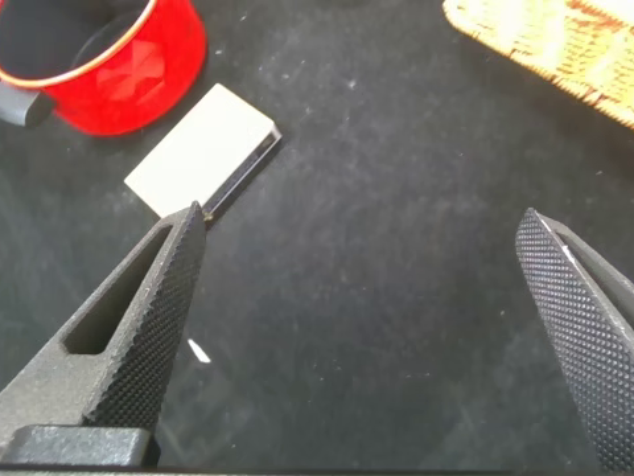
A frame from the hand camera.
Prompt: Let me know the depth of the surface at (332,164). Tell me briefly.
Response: Around 28.5 cm.

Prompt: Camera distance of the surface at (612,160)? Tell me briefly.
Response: 24.1 cm or so.

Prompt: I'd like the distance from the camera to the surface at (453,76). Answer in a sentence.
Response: That's 28.4 cm.

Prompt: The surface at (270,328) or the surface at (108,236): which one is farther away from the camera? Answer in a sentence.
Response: The surface at (108,236), it's more distant.

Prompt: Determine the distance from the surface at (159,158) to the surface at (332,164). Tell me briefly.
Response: Looks like 12.2 cm.

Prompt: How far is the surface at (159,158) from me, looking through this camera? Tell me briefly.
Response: Maybe 30.3 cm.

